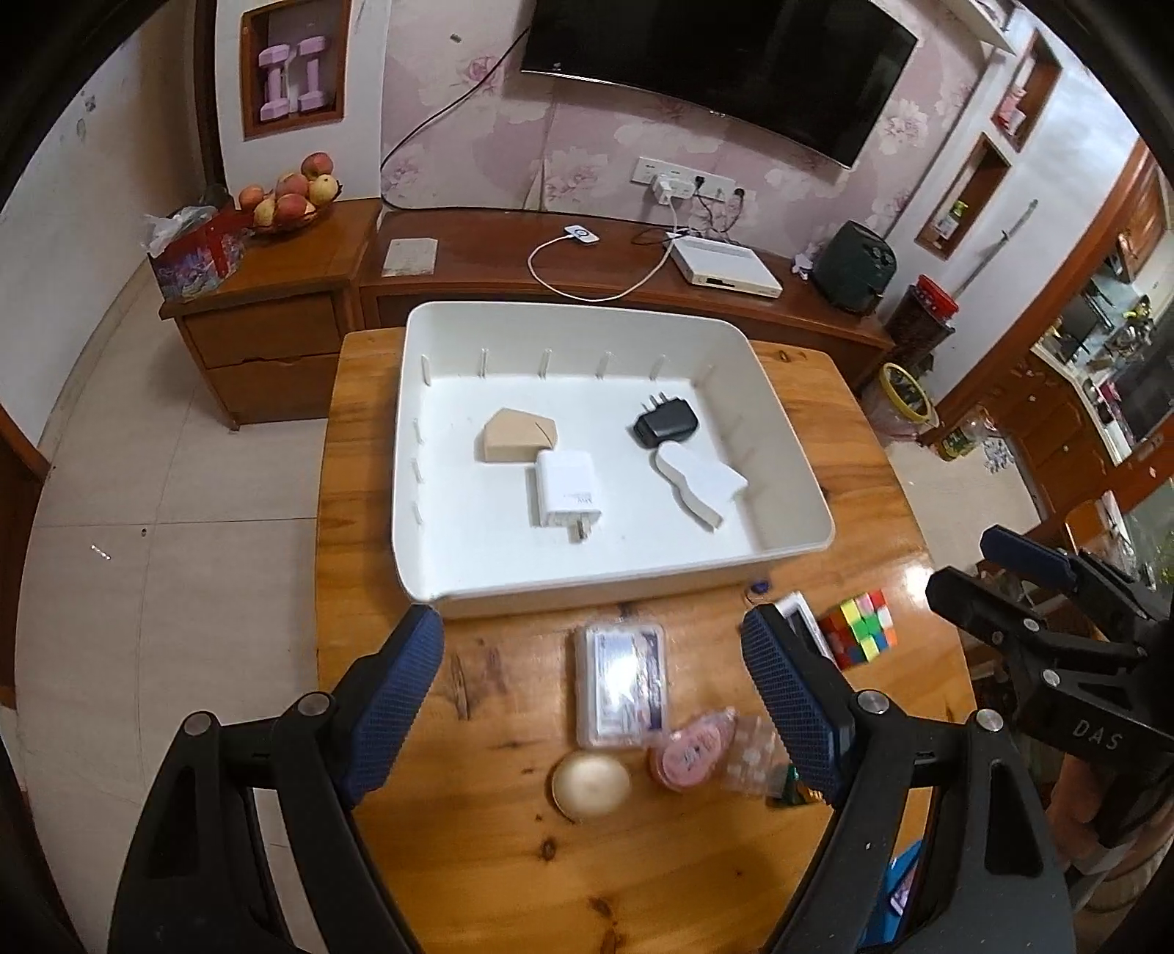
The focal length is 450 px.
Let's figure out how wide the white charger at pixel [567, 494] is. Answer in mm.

Just about 46 mm.

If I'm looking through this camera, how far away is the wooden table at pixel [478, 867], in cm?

I'd say 21.3 cm.

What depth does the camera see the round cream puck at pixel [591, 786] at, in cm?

Looks like 24.6 cm.

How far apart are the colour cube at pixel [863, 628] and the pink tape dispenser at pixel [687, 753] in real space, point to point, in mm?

It comes to 173 mm.

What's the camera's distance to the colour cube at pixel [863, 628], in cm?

About 30.5 cm from the camera.

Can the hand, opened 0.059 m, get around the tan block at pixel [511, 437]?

Yes

